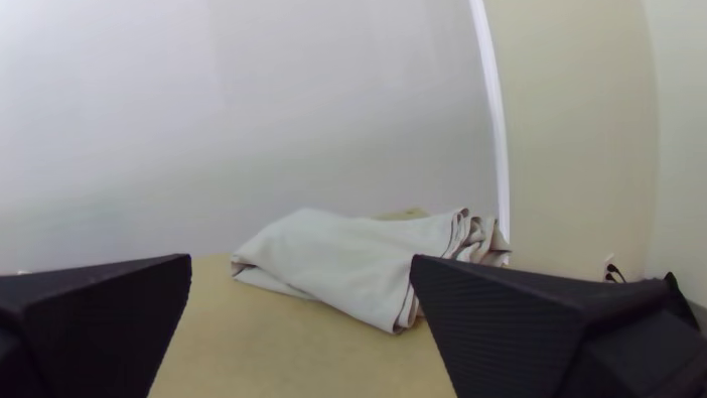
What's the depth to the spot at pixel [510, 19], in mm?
600 millimetres.
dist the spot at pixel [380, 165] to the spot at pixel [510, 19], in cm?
42.0 centimetres.
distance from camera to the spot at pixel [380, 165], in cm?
66.9 centimetres.
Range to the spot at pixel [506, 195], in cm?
76.5 centimetres.
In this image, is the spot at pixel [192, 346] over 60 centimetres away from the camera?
No.
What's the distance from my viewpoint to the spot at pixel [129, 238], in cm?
57.2 centimetres.
